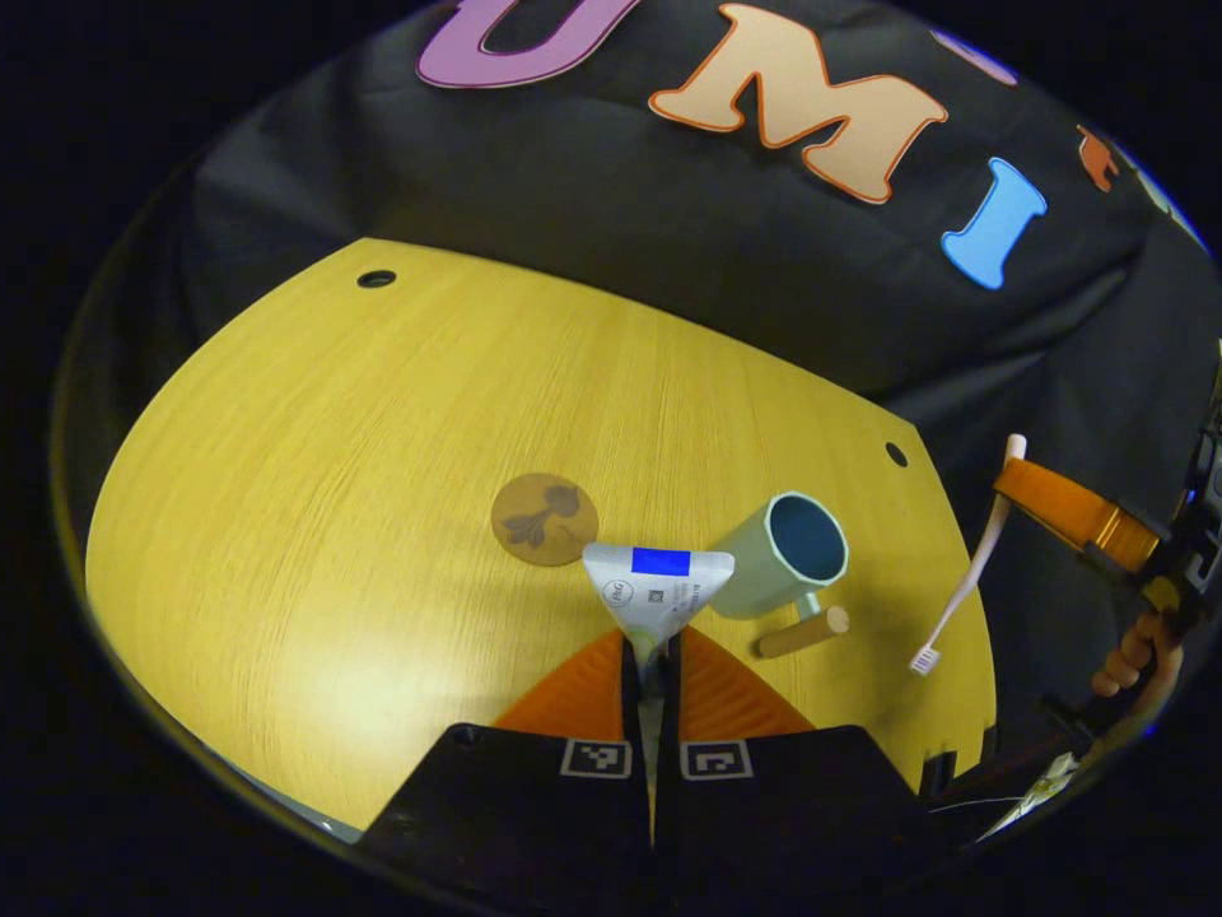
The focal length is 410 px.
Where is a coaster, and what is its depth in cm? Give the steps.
Pixel: (541, 517)
Opposite edges: (491, 519), (597, 519)
Apparent size = 597 - 491 = 106 px
True size: about 8.3 cm
Depth = focal length * true size / apparent size = 410 * 8.3 / 106 = 32.1 cm
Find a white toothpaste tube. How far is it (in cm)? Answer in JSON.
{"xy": [654, 583], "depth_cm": 12.3}
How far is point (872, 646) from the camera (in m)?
0.346
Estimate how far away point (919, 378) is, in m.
0.617
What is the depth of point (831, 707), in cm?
28.4
